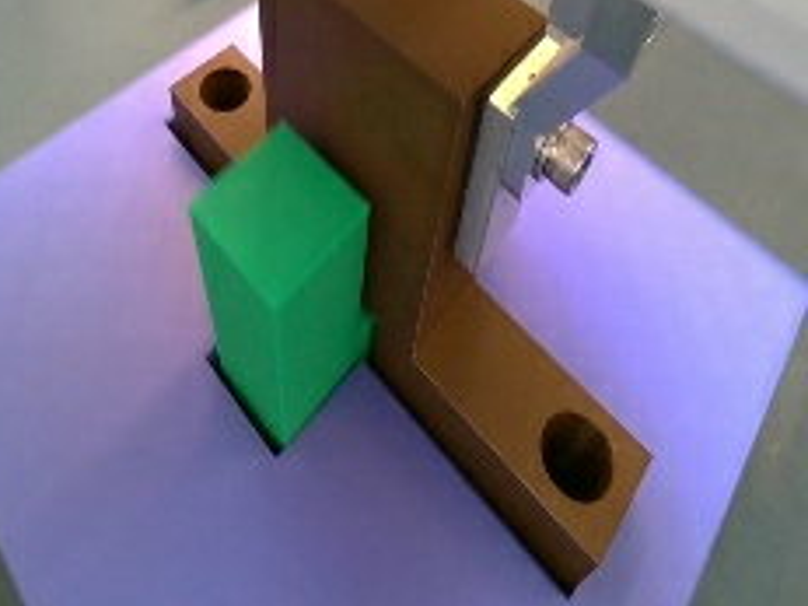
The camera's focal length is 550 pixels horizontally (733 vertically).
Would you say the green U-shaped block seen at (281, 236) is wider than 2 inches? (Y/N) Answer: N
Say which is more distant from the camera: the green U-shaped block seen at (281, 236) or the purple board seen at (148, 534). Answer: The purple board
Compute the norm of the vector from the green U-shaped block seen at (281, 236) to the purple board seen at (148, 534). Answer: 7.2 centimeters
